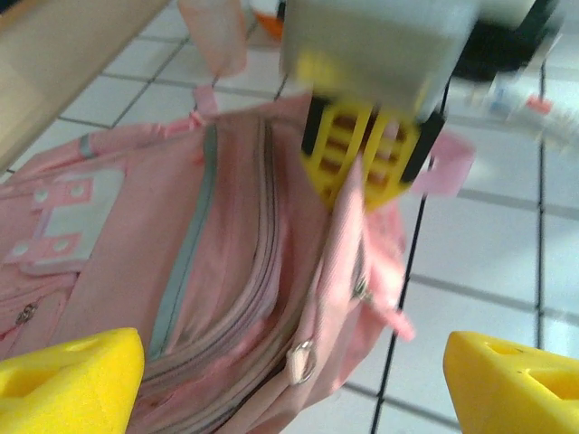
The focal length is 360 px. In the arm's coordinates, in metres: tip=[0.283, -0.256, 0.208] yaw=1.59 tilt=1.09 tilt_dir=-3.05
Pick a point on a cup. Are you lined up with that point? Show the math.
Cup: at (215, 23)
Spot straight below the gripper: (330, 428)
Offset right in the image ≈ -0.106 m
Offset up in the image ≈ 0.416 m
Image right, in the arm's axes = (cos(yaw), sin(yaw)) = (cos(1.59), sin(1.59)) = (-0.019, 1.000)
Image up, in the arm's axes = (-sin(yaw), cos(yaw)) = (-1.000, -0.019)
Move = offset right × image right + offset up × image up = -0.106 × (-0.019, 1.000) + 0.416 × (-1.000, -0.019) = (-0.414, -0.114) m
New position = tip + move = (0.283, -0.256) + (-0.414, -0.114) = (-0.131, -0.370) m
Length of the move = √((-0.414)² + (-0.114)²) = 0.429 m
Lined up (within 0.02 m)? 0.429 ≥ 0.02, so no
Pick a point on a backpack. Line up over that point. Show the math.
Backpack: at (123, 212)
Spot straight below the gripper: (330, 428)
Offset right in the image ≈ -0.169 m
Offset up in the image ≈ 0.161 m
Image right, in the arm's axes = (cos(yaw), sin(yaw)) = (cos(1.59), sin(1.59)) = (-0.019, 1.000)
Image up, in the arm's axes = (-sin(yaw), cos(yaw)) = (-1.000, -0.019)
Move = offset right × image right + offset up × image up = -0.169 × (-0.019, 1.000) + 0.161 × (-1.000, -0.019) = (-0.158, -0.172) m
New position = tip + move = (0.283, -0.256) + (-0.158, -0.172) = (0.125, -0.428) m
Length of the move = √((-0.158)² + (-0.172)²) = 0.234 m
Lined up before moving (within 0.02 m)? 0.234 ≥ 0.02, so no
